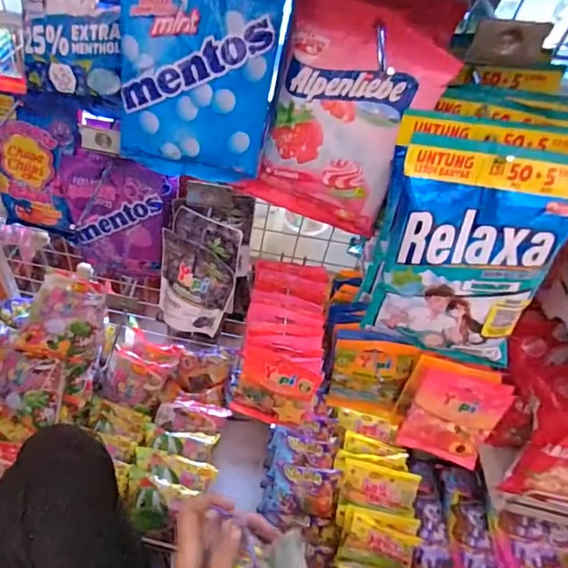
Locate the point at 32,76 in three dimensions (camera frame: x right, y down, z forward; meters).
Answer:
(-0.263, -0.216, 0.450)

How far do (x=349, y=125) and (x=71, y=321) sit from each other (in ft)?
1.96

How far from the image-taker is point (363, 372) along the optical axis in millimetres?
712

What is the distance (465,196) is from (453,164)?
0.090 ft

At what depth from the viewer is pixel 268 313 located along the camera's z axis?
69.8 cm

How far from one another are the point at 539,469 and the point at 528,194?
1.510 feet

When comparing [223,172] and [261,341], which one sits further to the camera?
[261,341]

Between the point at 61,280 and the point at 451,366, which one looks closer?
the point at 451,366

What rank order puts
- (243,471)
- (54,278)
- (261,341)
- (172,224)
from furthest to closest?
(243,471)
(54,278)
(261,341)
(172,224)

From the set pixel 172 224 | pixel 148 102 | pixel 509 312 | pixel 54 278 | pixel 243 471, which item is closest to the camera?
pixel 148 102

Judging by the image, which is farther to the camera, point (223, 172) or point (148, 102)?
point (223, 172)

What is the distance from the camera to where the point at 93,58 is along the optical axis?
436mm

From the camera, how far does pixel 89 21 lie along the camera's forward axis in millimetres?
421

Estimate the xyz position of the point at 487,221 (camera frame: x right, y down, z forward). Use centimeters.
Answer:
(15.4, -4.9, 41.4)

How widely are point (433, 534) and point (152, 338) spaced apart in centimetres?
63.1

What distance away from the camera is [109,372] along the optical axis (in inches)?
35.59

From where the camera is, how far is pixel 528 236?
0.41 meters

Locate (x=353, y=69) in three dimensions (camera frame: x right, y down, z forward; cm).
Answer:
(5.4, -18.3, 42.3)

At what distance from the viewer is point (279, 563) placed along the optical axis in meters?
0.34

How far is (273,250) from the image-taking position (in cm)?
78.4

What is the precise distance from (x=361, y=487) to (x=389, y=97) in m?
0.64

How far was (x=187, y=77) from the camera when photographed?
1.284 feet

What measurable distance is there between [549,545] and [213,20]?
85.9 cm
